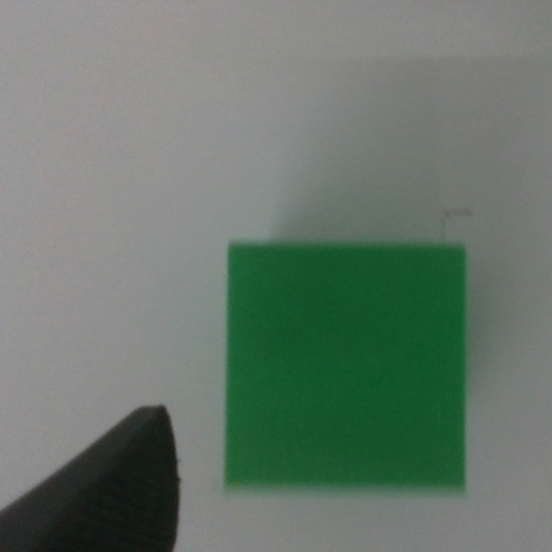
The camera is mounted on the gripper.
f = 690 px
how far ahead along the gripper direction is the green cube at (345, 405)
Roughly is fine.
Looks like 0.02 m.
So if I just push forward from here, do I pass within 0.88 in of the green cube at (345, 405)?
Yes
